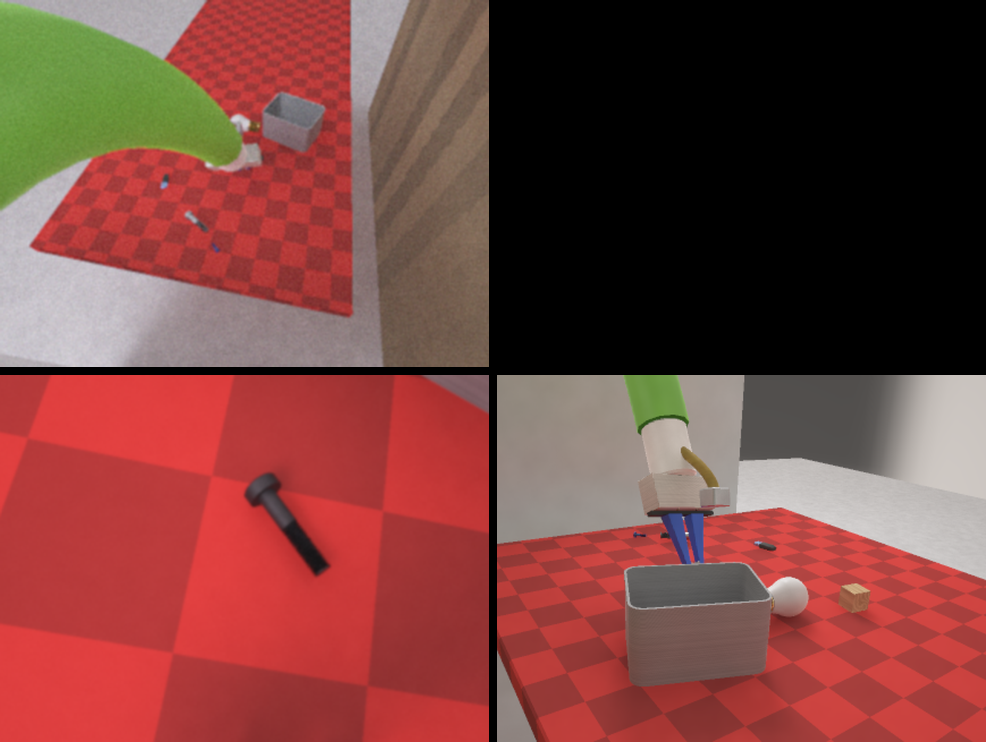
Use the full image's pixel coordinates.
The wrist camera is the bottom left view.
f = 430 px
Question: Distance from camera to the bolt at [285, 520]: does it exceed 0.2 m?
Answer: no

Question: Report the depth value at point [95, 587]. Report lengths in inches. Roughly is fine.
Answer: That's 4 in.

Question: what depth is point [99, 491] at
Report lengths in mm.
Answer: 111 mm, roughly.

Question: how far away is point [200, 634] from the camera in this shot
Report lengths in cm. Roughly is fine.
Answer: The camera is 10 cm from point [200, 634].

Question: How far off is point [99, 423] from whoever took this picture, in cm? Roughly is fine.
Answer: Around 12 cm.

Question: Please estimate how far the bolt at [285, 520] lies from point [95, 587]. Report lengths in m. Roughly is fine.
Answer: 0.05 m

